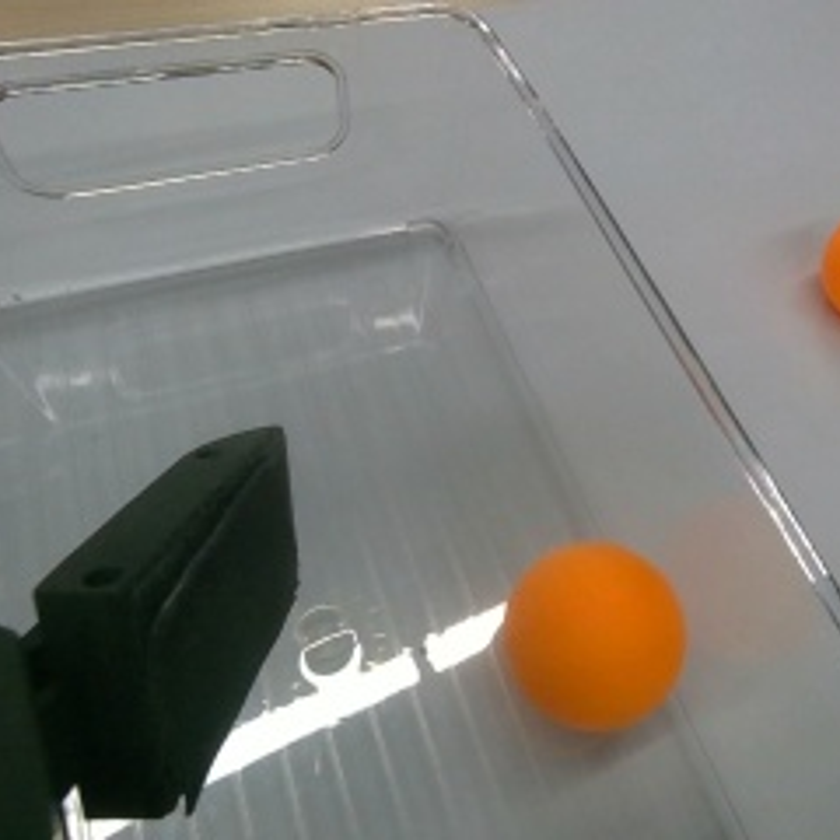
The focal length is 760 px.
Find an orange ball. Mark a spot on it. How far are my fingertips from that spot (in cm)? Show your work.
Where the fingertips would meet: at (576, 470), depth ≈ 11.4 cm
Orange ball: at (596, 624), depth ≈ 15.7 cm
Forward = object depth − fingertip depth = 15.7 − 11.4 = 4.3 cm
Right of the fingertips ≈ 0.8 cm
Down from the fingertips ≈ 3.5 cm
Total distance = √(forward² + right² + down²) = √(4.3² + 0.8² + 3.5²) = 5.6 cm
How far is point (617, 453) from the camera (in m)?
0.225
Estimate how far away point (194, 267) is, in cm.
23.7
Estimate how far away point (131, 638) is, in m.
0.063
